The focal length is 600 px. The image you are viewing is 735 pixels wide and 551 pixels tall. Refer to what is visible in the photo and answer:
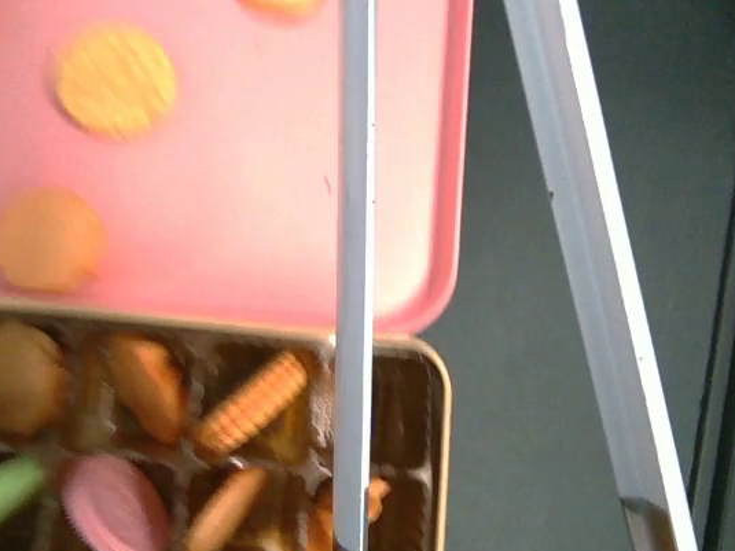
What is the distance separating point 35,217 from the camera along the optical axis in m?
0.223

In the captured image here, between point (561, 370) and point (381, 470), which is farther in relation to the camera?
point (561, 370)

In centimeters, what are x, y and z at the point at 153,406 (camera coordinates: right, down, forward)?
(-7.6, 4.6, 20.9)

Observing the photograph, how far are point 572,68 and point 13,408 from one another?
0.209m

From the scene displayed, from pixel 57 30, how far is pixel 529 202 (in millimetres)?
225

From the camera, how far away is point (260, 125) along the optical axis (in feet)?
0.863

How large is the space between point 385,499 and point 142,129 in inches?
7.03

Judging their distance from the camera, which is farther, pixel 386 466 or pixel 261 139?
pixel 261 139

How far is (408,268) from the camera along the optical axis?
0.271m

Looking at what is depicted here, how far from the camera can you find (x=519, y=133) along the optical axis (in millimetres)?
293

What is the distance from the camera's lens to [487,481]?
271mm

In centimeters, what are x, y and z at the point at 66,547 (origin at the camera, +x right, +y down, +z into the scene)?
(-9.9, 8.9, 19.0)

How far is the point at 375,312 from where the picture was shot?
265mm

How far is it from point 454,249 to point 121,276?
0.142m

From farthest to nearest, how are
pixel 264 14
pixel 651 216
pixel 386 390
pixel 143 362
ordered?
pixel 651 216, pixel 264 14, pixel 386 390, pixel 143 362

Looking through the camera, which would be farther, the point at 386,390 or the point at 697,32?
the point at 697,32

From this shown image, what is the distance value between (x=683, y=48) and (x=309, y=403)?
10.68 inches

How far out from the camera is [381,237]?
27.0 centimetres

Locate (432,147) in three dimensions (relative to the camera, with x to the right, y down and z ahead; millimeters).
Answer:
(30, -59, 280)

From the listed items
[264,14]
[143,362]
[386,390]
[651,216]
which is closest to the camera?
[143,362]

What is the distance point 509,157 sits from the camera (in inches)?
11.43

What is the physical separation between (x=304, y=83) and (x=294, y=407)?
145mm

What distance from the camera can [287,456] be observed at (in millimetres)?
207
